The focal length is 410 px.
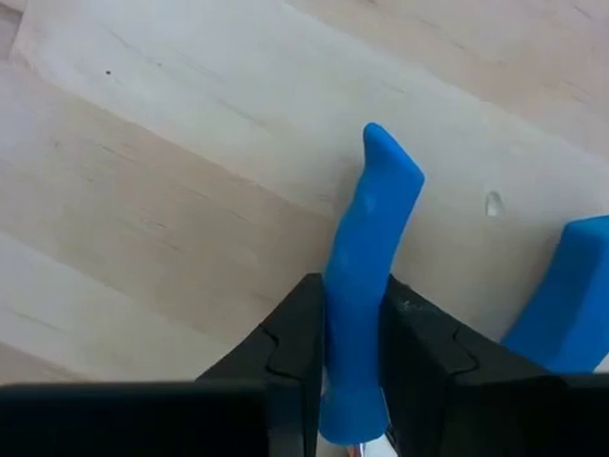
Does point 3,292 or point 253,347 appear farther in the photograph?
point 3,292

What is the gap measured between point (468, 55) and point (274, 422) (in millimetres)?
97

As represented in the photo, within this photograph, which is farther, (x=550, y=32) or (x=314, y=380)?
(x=550, y=32)

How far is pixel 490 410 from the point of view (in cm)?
5.0

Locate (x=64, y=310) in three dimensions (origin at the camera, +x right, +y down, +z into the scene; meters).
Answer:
(-0.069, 0.024, 0.121)

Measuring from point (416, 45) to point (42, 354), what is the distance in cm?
13.6

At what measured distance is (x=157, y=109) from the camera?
0.110m

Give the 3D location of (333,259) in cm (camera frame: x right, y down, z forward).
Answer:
(0.6, 0.7, 9.2)

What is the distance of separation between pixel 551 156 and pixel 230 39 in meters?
0.086

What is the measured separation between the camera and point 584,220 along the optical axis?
0.098 metres

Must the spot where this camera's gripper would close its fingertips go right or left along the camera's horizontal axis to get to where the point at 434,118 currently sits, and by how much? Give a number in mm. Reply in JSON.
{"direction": "right", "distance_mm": 20}

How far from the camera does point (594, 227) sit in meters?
0.089

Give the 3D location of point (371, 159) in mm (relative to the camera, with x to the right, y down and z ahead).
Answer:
(14, -15, 87)

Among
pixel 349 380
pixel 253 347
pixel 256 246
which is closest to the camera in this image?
pixel 253 347

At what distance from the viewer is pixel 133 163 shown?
0.369ft

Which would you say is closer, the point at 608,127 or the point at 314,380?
the point at 314,380

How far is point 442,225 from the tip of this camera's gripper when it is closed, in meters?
0.029

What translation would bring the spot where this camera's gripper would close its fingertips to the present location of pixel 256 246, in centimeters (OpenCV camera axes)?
(-2.6, -1.3, 0.3)

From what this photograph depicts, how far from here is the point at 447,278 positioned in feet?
0.354

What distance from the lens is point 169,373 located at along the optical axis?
12.0cm

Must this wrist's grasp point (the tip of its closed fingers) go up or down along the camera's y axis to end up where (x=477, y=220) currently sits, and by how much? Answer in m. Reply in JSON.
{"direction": "up", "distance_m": 0.020}

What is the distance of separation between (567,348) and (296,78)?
89 millimetres

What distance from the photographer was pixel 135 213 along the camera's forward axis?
115 millimetres

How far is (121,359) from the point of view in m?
0.121

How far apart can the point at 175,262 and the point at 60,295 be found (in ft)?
0.120

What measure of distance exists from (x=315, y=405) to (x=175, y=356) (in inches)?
2.39

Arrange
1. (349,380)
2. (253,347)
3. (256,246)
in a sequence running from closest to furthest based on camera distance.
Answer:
(253,347) < (349,380) < (256,246)
